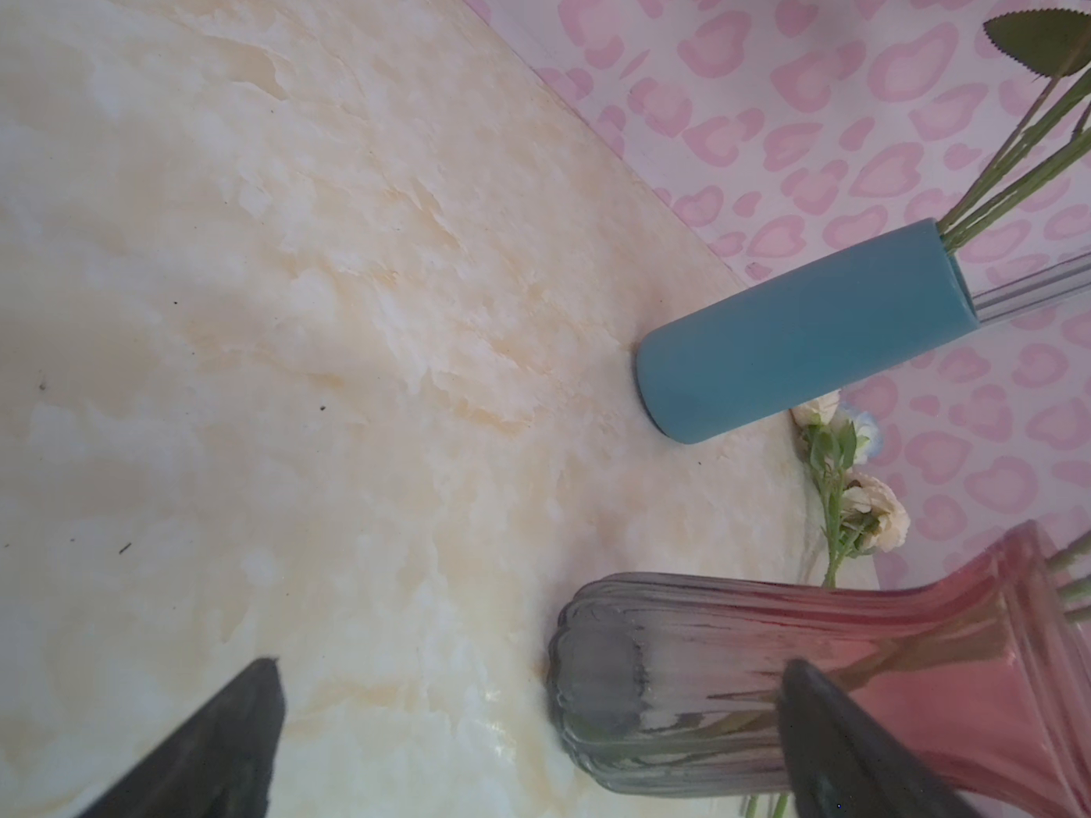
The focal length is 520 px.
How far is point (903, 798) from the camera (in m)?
0.064
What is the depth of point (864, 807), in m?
0.072
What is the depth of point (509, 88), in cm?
45.9
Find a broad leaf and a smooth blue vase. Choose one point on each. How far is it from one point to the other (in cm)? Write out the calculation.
Broad leaf: at (1036, 37), depth ≈ 30.2 cm
Smooth blue vase: at (838, 320), depth ≈ 33.8 cm
Gap across the image ≈ 17.5 cm
Depth gap = 33.8 − 30.2 = 3.6 cm
Distance = √(gap across the image² + depth gap²) = √(17.5² + 3.6²) = 17.9 cm
